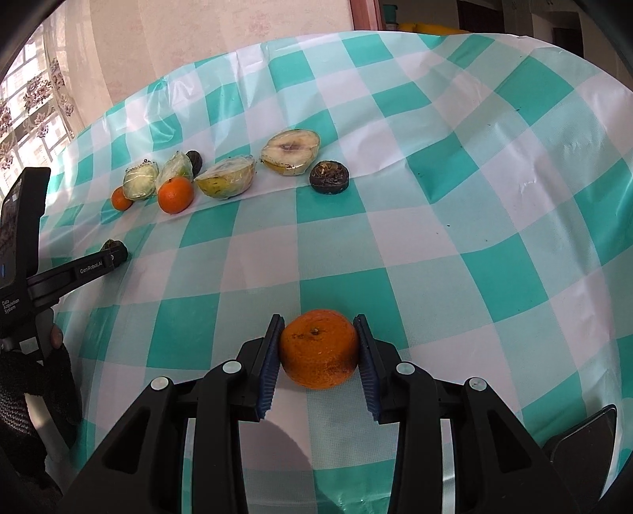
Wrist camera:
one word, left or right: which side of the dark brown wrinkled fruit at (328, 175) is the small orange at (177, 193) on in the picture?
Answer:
left
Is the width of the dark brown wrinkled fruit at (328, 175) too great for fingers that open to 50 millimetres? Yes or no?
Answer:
no
